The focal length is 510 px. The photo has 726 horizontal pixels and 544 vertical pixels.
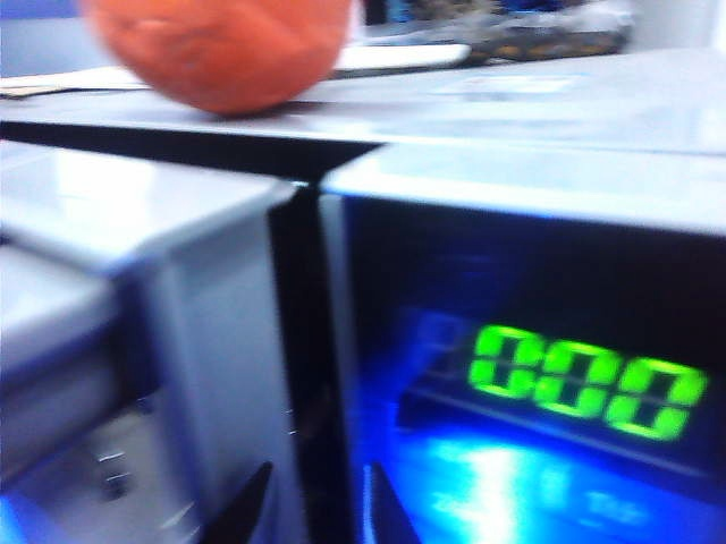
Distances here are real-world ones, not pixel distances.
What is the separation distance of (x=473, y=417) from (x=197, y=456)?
48 mm

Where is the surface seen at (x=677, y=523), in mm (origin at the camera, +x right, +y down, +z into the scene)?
(50, 41, 83)

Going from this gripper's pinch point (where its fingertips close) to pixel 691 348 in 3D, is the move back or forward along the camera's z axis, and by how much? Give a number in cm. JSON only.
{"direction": "back", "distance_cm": 2.5}

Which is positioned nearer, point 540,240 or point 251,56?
point 540,240

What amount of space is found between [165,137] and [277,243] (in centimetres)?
6.4

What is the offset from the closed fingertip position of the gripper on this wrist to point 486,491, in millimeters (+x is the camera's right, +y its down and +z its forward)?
(32, 6, 5)

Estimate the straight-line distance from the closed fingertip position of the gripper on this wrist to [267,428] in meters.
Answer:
0.013

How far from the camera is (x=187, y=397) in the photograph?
0.082 m

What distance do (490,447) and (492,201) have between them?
0.047 m

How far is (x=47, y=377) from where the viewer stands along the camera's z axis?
69 millimetres

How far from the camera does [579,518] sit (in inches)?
3.64

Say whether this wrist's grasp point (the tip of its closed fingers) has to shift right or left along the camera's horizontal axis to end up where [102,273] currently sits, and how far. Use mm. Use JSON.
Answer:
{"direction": "left", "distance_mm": 28}

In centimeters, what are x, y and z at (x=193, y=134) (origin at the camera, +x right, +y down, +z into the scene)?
(-4.5, -3.5, 13.4)

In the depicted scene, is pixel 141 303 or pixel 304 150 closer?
pixel 141 303

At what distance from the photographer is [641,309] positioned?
7.2cm

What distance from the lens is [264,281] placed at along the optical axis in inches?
3.65

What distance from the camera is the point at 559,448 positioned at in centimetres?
8.8

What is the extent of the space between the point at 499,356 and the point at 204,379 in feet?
0.160

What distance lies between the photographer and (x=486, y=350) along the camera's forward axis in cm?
8.7

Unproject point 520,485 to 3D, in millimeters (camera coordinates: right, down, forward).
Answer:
(28, 40, 96)

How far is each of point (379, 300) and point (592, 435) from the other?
0.042 m

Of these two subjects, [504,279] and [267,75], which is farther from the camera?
[267,75]

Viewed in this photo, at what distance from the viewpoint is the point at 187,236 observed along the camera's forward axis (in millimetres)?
77

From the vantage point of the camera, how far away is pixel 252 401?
0.093m
